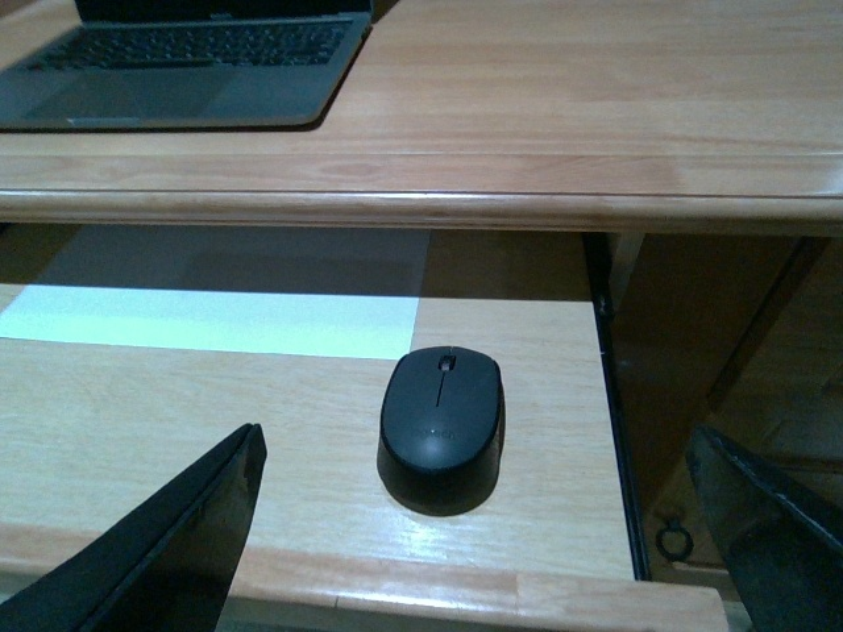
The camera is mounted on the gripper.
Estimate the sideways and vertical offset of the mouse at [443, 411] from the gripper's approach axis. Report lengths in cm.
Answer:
The in-plane displacement from the gripper axis to the mouse at [443, 411] amounts to 0.2 centimetres to the right and 9.6 centimetres down.
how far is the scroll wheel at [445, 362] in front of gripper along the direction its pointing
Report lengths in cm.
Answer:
The gripper's remaining advance to be level with the scroll wheel at [445, 362] is 15.8 centimetres.
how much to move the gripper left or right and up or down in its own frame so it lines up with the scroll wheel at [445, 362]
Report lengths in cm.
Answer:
Aligning the claw with the scroll wheel at [445, 362] in the tool frame takes 0.4 centimetres to the right and 9.0 centimetres down.
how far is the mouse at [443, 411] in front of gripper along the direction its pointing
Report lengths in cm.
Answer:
The gripper's remaining advance to be level with the mouse at [443, 411] is 12.4 centimetres.
